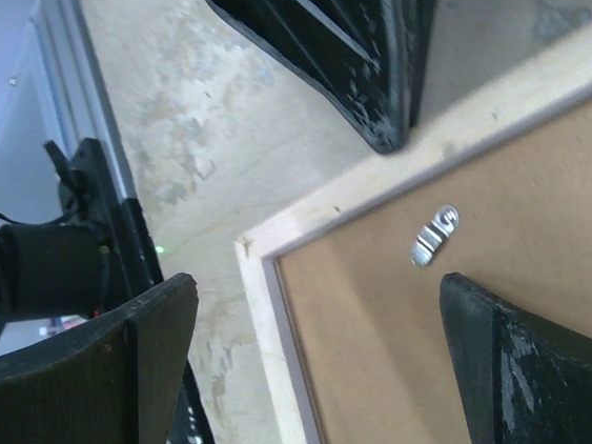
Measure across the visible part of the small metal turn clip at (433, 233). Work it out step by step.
True span ≈ 2.3 cm
Edge pixels: (413, 261), (453, 208)
Apparent span = sqrt((453 - 413)^2 + (261 - 208)^2) = 66 px
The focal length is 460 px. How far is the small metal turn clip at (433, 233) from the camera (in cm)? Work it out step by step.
Distance from the camera = focal length * true span / apparent span = 460 * 2.3 / 66 = 16.0 cm
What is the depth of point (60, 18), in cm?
40.7
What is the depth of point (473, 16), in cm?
16.0
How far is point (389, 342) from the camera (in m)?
0.170
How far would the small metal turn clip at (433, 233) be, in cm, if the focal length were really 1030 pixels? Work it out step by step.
Distance from the camera = focal length * true span / apparent span = 1030 * 2.3 / 66 = 35.9 cm
